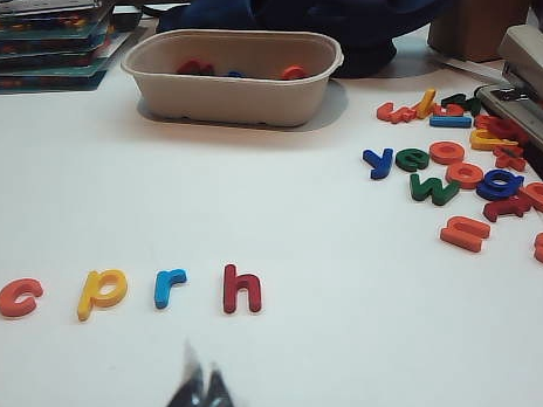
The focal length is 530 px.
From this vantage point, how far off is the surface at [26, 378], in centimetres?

25.7

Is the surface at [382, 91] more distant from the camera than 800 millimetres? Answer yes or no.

No

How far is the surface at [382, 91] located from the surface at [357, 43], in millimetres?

51

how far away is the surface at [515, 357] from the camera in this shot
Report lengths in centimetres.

25.9

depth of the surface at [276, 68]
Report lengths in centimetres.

50.5

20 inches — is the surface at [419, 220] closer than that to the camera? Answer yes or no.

Yes

